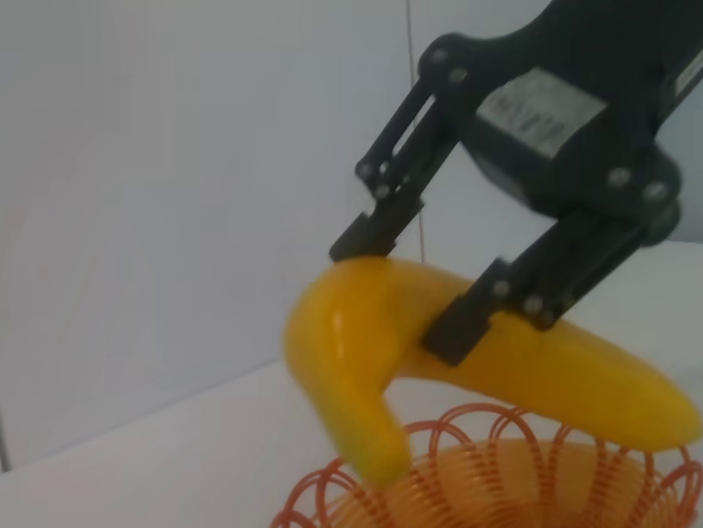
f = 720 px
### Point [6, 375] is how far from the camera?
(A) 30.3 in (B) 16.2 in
(B) 16.2 in

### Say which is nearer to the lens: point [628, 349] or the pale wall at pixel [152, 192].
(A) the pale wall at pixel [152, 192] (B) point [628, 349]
(A) the pale wall at pixel [152, 192]

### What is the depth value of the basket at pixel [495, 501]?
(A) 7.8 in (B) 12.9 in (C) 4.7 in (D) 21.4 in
(B) 12.9 in

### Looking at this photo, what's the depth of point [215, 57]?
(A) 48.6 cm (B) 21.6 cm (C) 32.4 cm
(A) 48.6 cm

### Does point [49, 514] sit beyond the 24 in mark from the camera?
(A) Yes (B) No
(B) No

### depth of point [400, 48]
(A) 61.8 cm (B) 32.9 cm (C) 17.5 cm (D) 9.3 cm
(A) 61.8 cm

